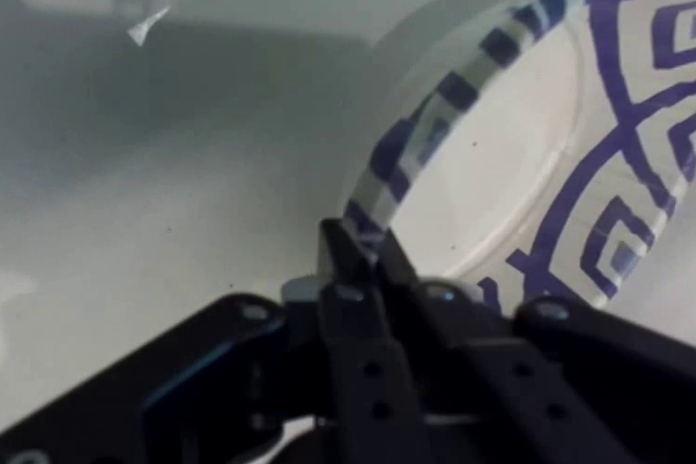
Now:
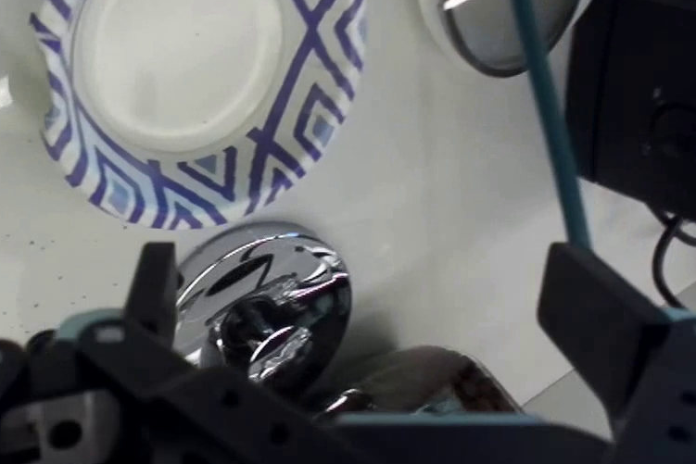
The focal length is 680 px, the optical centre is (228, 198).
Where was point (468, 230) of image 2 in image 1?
[673, 256]
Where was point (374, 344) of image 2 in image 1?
hidden
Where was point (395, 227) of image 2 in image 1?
hidden
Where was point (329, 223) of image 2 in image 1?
hidden
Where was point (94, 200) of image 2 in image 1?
hidden
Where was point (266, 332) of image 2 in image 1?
hidden
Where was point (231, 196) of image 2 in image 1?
hidden
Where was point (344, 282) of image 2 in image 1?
hidden
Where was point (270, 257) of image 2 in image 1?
hidden
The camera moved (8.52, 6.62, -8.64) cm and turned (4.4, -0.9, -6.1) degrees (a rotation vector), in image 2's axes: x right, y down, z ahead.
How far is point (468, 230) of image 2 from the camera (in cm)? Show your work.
In image 1: (673, 256)
Lens distortion: small
Without the rotation = (673, 256) rotated by (-4.4, 0.9, 6.1) degrees = (682, 359)
Shift in x = 682 - 468 = 214 px
Pixels from centre = 682 - 228 = 454 px
Depth = (focal length × move right - pixels from centre × move ahead) / shift = (680 × 8.52 - 454 × (-8.64)) / 214 = (5793.6 - (-3922.56)) / 214 = 9716.16 / 214 = 45.4 cm
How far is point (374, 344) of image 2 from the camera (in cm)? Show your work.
In image 1: hidden, so can't triangulate
Estimated depth ≈ 45.5 cm
